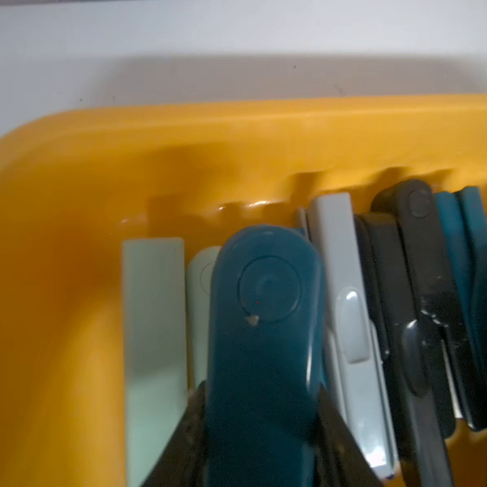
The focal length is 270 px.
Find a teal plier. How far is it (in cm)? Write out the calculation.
Location: (263, 321)
Opposite edges: (208, 355), (322, 357)
Apparent size = sqrt((322 - 208)**2 + (357 - 355)**2) = 114 px
True size ~ 3.3 cm
Depth = focal length * true size / apparent size = 270 * 3.3 / 114 = 7.8 cm
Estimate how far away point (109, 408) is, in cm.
14.3
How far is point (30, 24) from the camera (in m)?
0.161
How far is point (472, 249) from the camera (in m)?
0.169
